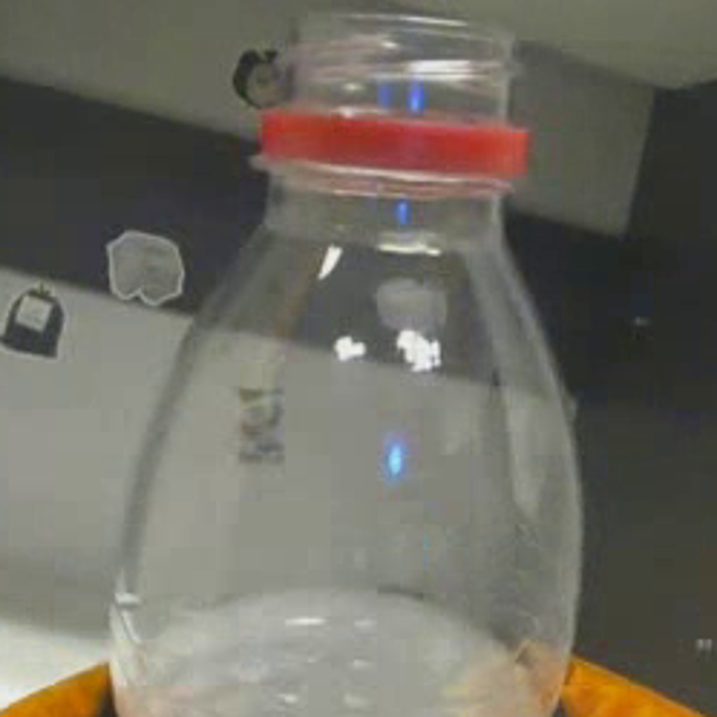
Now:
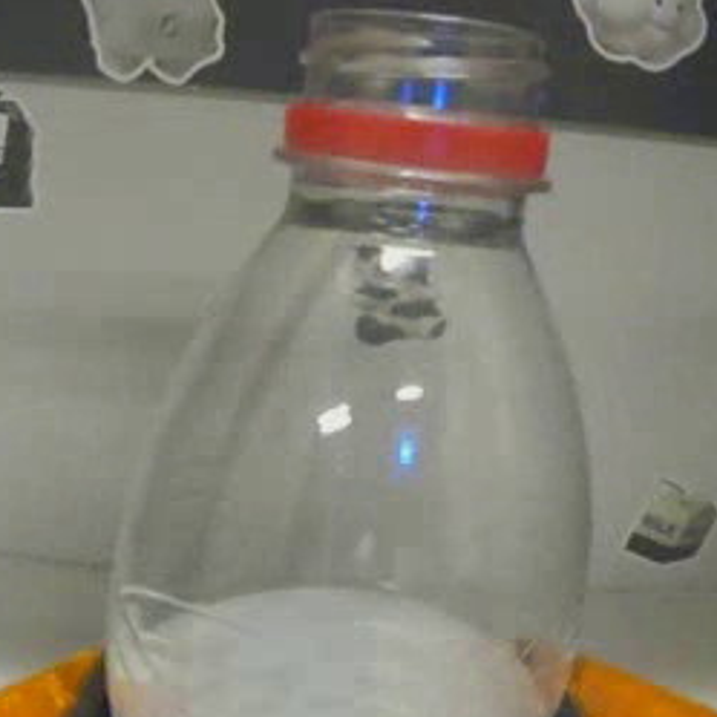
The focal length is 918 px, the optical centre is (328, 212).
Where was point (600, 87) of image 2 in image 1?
hidden
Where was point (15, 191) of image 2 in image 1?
[48, 348]
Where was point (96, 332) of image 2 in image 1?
[79, 431]
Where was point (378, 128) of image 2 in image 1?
moved
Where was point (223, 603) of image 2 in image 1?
moved
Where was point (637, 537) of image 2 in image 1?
hidden
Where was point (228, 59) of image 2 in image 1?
[183, 289]
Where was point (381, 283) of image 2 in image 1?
moved
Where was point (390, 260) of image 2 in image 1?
moved
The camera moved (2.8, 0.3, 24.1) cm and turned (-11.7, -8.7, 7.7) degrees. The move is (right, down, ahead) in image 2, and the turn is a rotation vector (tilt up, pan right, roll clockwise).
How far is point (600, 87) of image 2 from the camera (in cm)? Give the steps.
Match in image 1: hidden, so can't triangulate
Depth by eye ≈ 28.9 cm
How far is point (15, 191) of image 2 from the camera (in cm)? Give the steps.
Match in image 1: (48, 348)
Lens distortion: too large to triangulate
Depth by eye ≈ 29.4 cm
